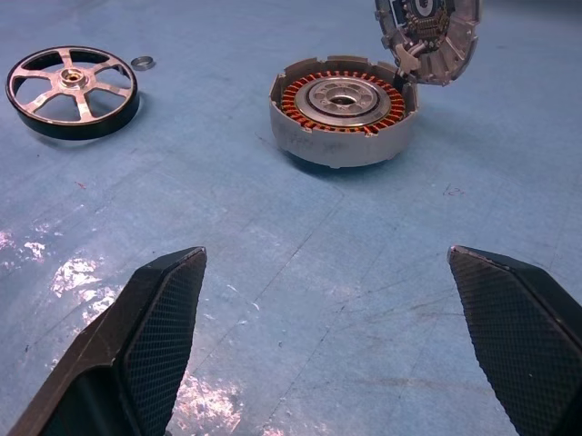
1. Is the lid @ (x=429, y=37) set back farther from the camera than the spot at pixel (x=545, y=361)? Return a boolean.
true
2. Given the spot at pixel (x=313, y=115) and the spot at pixel (x=269, y=299), return the one farther from the camera. Tell me briefly.
My answer is the spot at pixel (x=313, y=115).
3. Is the distance from the camera to the motor housing @ (x=343, y=110) smaller than the distance from the camera to the spot at pixel (x=174, y=101)? Return a boolean.
true
4. From the lid @ (x=429, y=37), how far is the spot at pixel (x=61, y=244)? Tell me briefly.
Approximately 24.2 centimetres.
